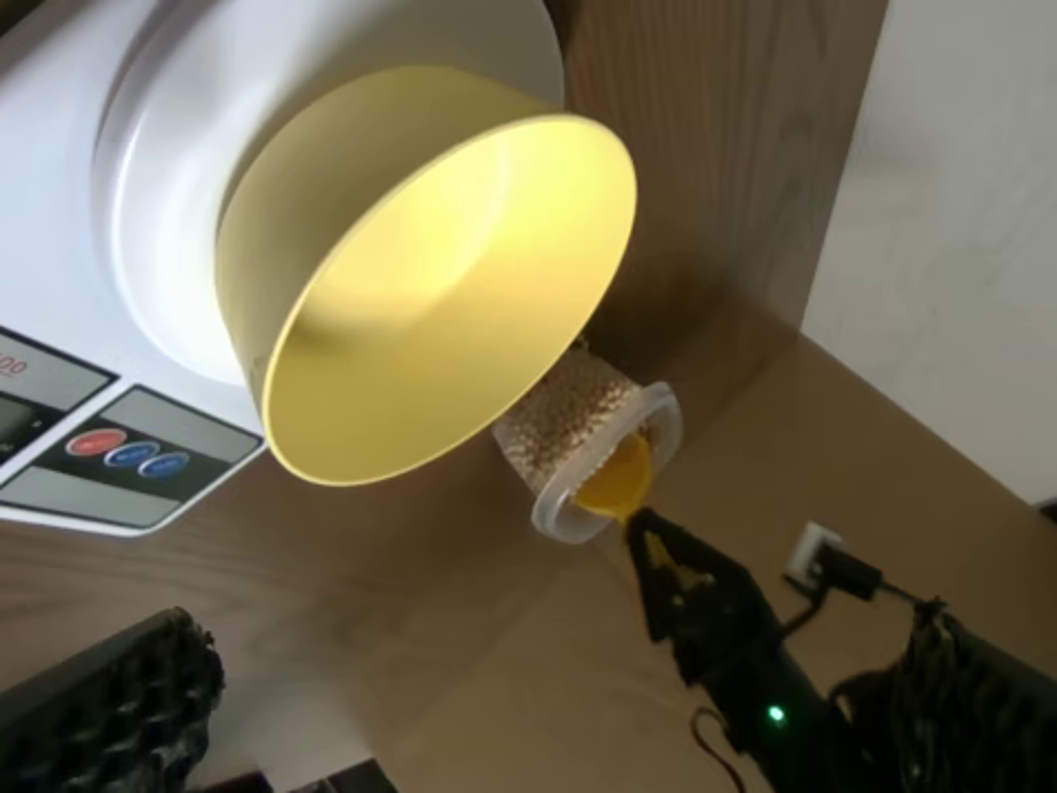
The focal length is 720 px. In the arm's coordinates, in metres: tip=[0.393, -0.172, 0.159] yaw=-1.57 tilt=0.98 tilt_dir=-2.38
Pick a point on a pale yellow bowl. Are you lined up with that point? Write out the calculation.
Pale yellow bowl: at (429, 214)
Spot straight below the gripper: (32, 106)
Offset right in the image ≈ 0.069 m
Offset up in the image ≈ -0.067 m
Image right, in the arm's axes = (cos(yaw), sin(yaw)) = (cos(-1.57), sin(-1.57)) = (0.001, -1.000)
Image up, in the arm's axes = (-sin(yaw), cos(yaw)) = (1.000, 0.001)
Move = offset right · image right + offset up · image up = 0.069 · (0.001, -1.000) + (-0.067) · (1.000, 0.001) = (-0.067, -0.069) m
Goal = tip + move = (0.393, -0.172) + (-0.067, -0.069) = (0.326, -0.241) m
Length of the move = √((-0.067)² + (-0.069)²) = 0.096 m
Lined up (within 0.02 m)? 0.096 ≥ 0.02, so no
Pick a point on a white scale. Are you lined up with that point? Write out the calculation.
White scale: at (54, 407)
Spot straight below the gripper: (32, 106)
Offset right in the image ≈ -0.044 m (measured in the arm's xy plane; from this camera angle, the point appears right of the landing spot)
Offset up in the image ≈ -0.077 m
Image right, in the arm's axes = (cos(yaw), sin(yaw)) = (cos(-1.57), sin(-1.57)) = (0.001, -1.000)
Image up, in the arm's axes = (-sin(yaw), cos(yaw)) = (1.000, 0.001)
Move = offset right · image right + offset up · image up = -0.044 · (0.001, -1.000) + (-0.077) · (1.000, 0.001) = (-0.077, 0.044) m
Goal = tip + move = (0.393, -0.172) + (-0.077, 0.044) = (0.316, -0.128) m
Length of the move = √((-0.077)² + 0.044²) = 0.089 m
Lined up (within 0.02 m)? 0.089 ≥ 0.02, so no
